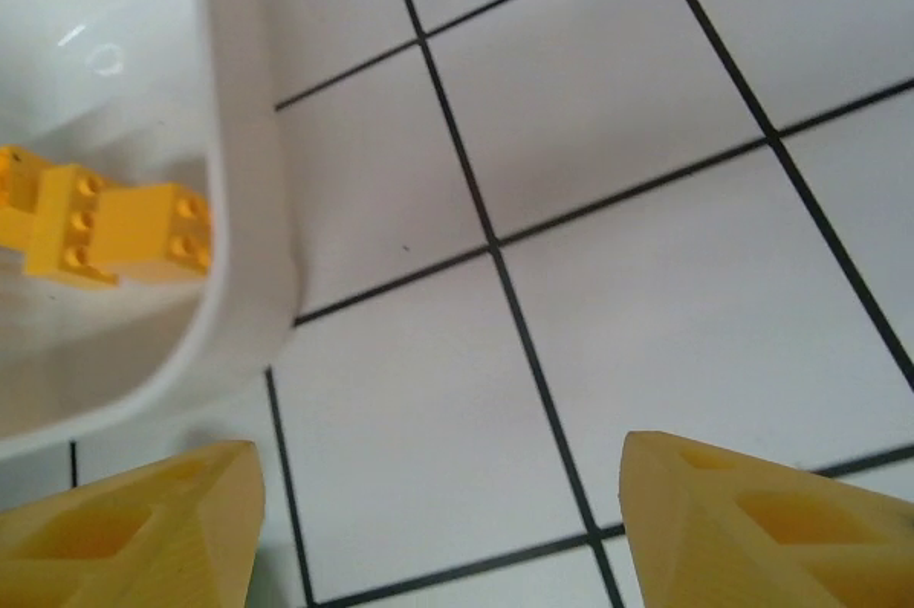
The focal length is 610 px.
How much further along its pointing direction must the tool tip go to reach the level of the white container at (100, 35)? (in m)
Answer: Approximately 0.268 m
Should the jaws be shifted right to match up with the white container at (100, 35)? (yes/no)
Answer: No
